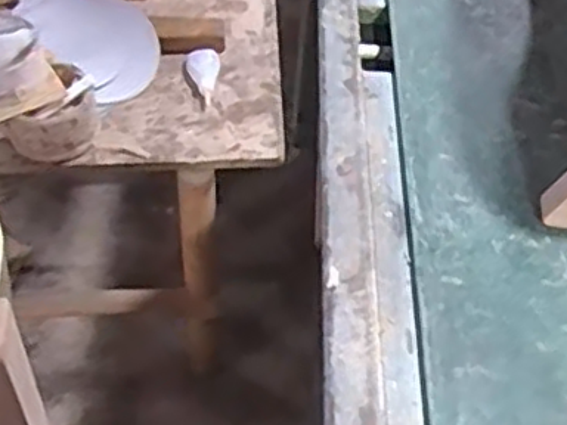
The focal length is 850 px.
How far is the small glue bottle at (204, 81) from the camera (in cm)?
90.9
